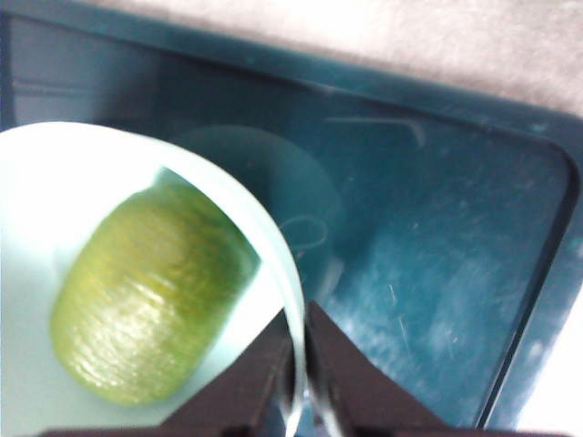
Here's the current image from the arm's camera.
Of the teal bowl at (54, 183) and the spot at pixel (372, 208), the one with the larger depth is the spot at pixel (372, 208).
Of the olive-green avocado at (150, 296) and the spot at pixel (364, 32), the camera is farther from the spot at pixel (364, 32).
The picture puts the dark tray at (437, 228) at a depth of 15 cm.
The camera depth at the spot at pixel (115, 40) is 15 cm.
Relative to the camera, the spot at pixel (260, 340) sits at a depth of 10 cm.
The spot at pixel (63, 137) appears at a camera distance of 12 cm.
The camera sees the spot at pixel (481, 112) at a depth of 14 cm.
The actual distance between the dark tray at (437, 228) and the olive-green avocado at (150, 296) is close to 10 cm.
